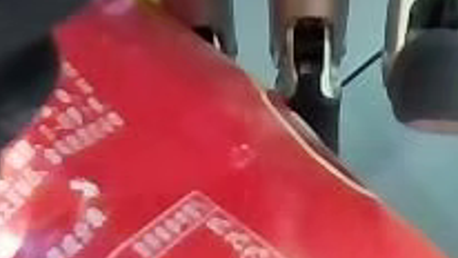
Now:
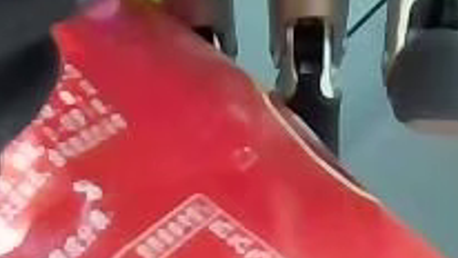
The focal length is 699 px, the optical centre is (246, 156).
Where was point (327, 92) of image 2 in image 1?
on the gripper
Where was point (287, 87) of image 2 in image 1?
on the gripper
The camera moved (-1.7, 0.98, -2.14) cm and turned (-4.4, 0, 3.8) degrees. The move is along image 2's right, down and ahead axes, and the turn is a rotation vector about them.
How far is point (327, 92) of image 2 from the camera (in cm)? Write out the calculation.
Same point in image 1: it moves with the camera, so can't triangulate
Depth ≈ 15.4 cm
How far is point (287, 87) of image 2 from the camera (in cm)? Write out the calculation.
Same point in image 1: it moves with the camera, so can't triangulate
Depth ≈ 15.4 cm
